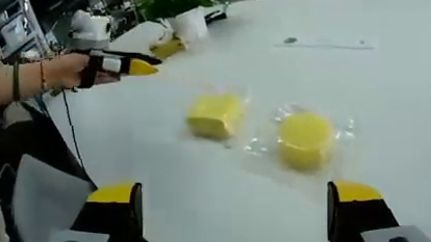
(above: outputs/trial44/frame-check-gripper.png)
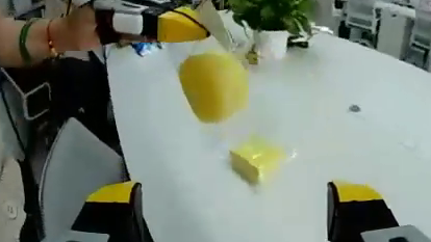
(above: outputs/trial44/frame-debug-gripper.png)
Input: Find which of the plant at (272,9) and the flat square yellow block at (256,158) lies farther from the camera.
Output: The plant
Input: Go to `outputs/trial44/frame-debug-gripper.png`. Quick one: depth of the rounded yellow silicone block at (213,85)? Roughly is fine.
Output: 206 millimetres
